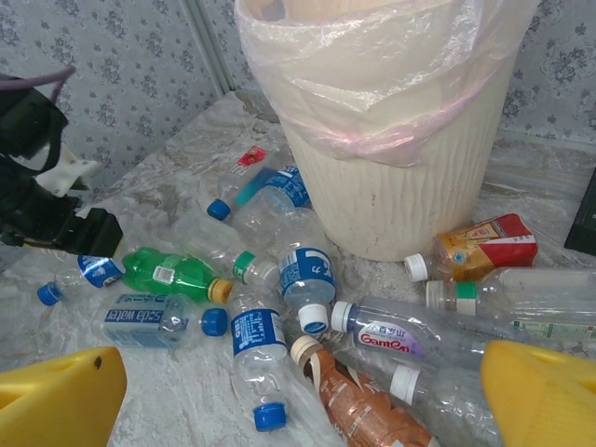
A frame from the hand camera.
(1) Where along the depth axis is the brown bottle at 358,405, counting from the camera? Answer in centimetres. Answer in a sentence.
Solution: The camera sees the brown bottle at 358,405 at a depth of 30.4 cm.
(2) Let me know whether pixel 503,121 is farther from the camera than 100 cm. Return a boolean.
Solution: False
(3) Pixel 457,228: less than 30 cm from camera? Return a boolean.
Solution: False
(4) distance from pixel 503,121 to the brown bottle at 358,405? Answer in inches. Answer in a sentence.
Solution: The vector from pixel 503,121 to the brown bottle at 358,405 has a length of 20.3 in.
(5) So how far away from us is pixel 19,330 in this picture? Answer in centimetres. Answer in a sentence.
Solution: The depth of pixel 19,330 is 52.8 cm.
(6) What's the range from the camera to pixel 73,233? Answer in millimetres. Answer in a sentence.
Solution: The distance from the camera to pixel 73,233 is 427 mm.
